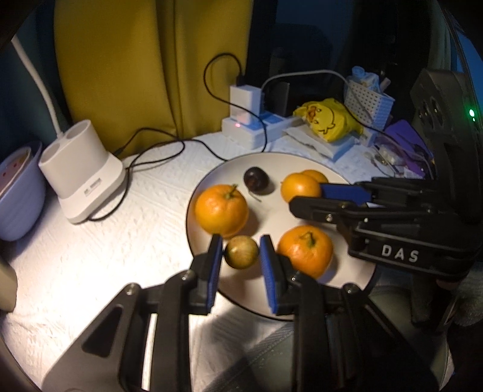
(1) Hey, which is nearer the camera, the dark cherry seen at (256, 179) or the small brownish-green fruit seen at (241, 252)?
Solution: the small brownish-green fruit
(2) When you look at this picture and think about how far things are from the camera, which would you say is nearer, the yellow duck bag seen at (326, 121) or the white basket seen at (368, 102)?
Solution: the yellow duck bag
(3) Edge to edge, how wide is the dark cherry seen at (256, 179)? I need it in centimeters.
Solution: 2.5 cm
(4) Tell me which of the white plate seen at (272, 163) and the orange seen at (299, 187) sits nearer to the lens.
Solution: the orange
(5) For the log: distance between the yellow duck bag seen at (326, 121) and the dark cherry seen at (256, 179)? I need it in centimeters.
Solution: 17.1 cm
